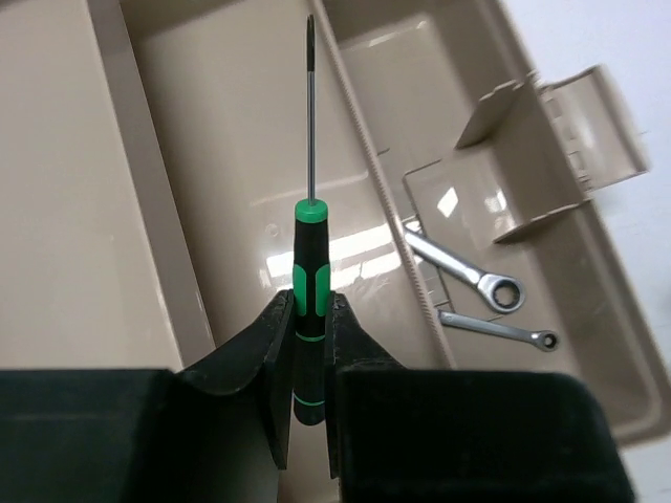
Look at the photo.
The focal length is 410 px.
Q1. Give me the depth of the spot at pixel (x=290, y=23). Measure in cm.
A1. I'd estimate 30.4 cm.

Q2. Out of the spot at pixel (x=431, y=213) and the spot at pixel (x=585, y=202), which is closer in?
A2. Going with the spot at pixel (x=585, y=202).

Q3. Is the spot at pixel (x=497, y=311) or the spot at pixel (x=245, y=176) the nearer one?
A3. Should be the spot at pixel (x=245, y=176).

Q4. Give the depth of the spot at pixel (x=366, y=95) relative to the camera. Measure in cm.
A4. Maybe 42.0 cm.

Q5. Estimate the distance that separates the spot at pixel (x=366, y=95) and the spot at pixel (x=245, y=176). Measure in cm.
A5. Close to 19.1 cm.

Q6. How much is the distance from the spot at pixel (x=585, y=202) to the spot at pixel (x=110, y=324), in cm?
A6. They're about 31.8 cm apart.

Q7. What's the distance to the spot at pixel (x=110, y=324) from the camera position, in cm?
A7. It's roughly 22.4 cm from the lens.

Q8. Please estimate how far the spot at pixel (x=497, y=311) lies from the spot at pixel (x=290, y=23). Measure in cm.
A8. ~29.7 cm

